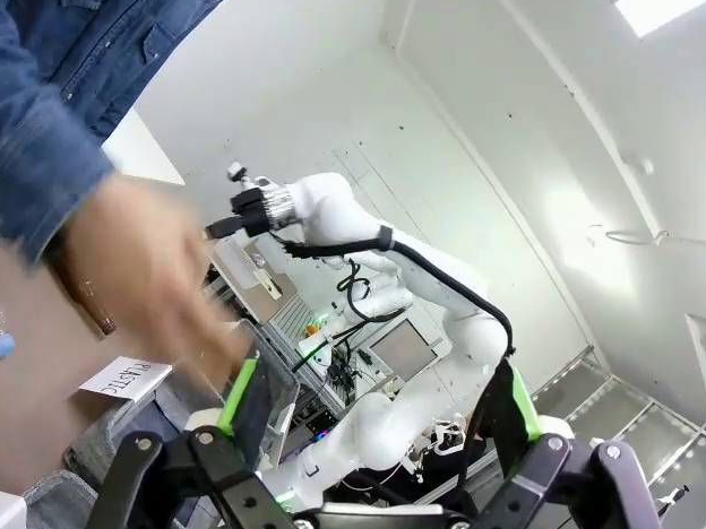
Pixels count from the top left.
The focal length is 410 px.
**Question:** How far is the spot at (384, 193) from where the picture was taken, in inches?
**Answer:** approximately 125 in

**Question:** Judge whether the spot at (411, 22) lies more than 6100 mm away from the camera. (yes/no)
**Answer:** no

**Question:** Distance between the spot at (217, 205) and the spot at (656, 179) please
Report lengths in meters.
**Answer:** approximately 3.07 m

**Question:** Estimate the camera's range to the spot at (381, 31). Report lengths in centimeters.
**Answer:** approximately 298 cm

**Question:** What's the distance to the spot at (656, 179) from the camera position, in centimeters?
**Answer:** approximately 163 cm

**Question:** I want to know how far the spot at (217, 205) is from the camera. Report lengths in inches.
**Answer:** approximately 127 in

